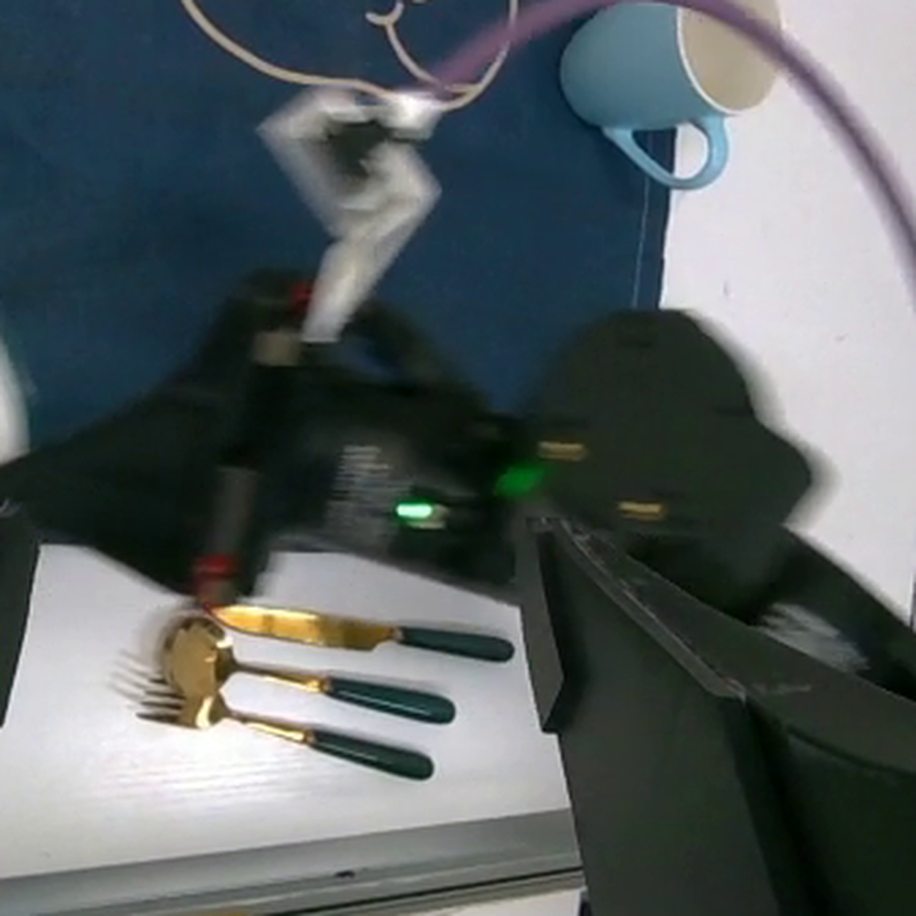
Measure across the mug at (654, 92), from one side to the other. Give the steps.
Physical size ≈ 8.3 cm
Edge pixels: (619, 146), (705, 17)
Size in pixels = sqrt((705 - 619)^2 + (146 - 17)^2) = 155 px
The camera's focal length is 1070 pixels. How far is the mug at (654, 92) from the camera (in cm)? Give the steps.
Distance = focal length * physical size / size in pixels = 1070 * 8.3 / 155 = 57.3 cm
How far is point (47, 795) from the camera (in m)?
0.510
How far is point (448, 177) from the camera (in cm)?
59.3
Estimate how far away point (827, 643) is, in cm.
29.0
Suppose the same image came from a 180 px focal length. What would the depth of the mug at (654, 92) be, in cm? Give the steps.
Distance = focal length * physical size / size in pixels = 180 * 8.3 / 155 = 9.6 cm
